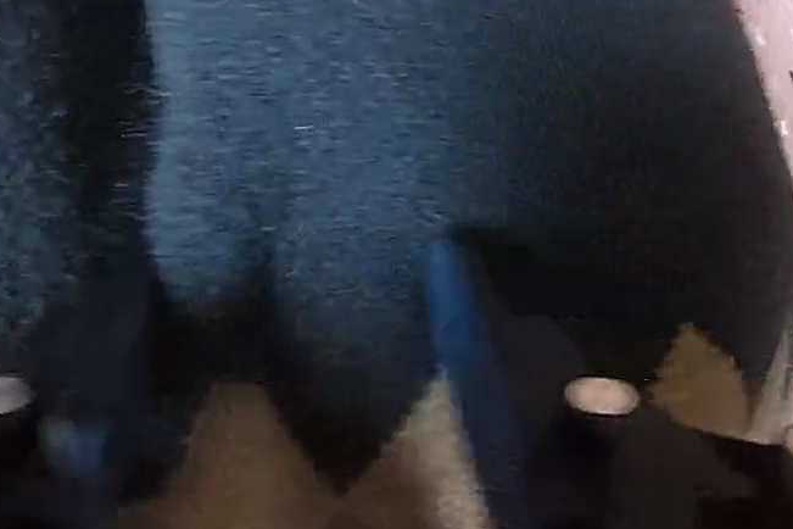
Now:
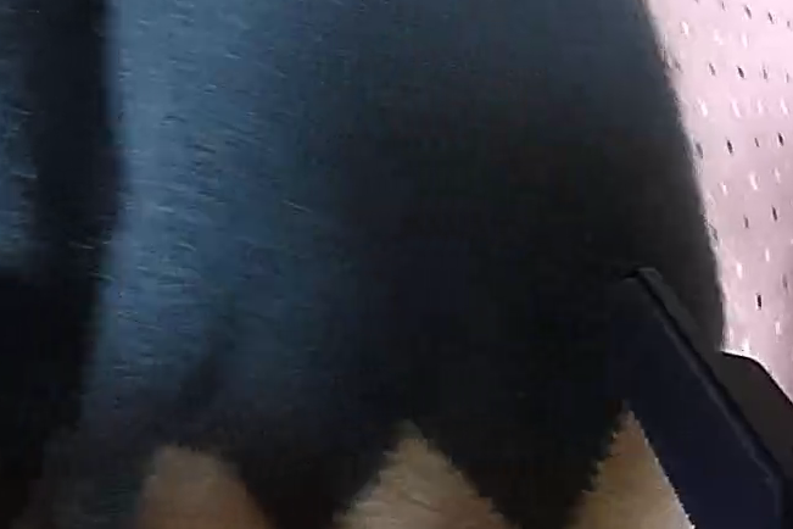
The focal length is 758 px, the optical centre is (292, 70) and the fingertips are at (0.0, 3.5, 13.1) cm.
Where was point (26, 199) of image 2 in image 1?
[55, 135]
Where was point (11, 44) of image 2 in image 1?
out of view
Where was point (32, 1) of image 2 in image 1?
out of view
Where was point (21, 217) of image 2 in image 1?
[52, 153]
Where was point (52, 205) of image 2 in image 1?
[79, 141]
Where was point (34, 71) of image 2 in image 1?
[63, 16]
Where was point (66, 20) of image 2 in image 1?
out of view
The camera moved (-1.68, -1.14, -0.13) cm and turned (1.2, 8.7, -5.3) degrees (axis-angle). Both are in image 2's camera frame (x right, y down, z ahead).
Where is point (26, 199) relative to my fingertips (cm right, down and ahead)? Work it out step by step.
Same point in image 1: (55, 135)
Lens distortion: noticeable, but triangulation still works here
Without the rotation = (55, 135) rotated by (-1.2, -8.7, 5.3) degrees = (-85, 126)
Disparity in x = -85 - 26 = -111 px
Pixels from centre = -85 - 292 = -377 px
Depth = (focal length * move right - pixels from centre * move ahead) / disparity = (758 * (-1.68) - (-377) * (-0.13)) / (-111) = (-1273.44 - 49.01) / (-111) = -1322.45 / (-111) = 11.9 cm
Right of the camera ≈ -4.4 cm
Down from the camera ≈ 2.1 cm
From the fingertips = (right, down, depth) - fingertips = (-4.4, 2.1, 11.9) - (0.0, 3.5, 13.1) = (-4.4, -1.4, -1.2) cm
Between the fingers? maybe
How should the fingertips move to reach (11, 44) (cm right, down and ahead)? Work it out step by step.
Same point in image 1: out of view, so can't triangulate
Depth by eye ≈ 12.2 cm
Right of the camera ≈ -4.8 cm
Down from the camera ≈ -0.4 cm
From the fingertips = (right, down, depth) - fingertips = (-4.8, -0.4, 12.2) - (0.0, 3.5, 13.1) = (-4.8, -3.9, -0.9) cm
Between the fingers? no
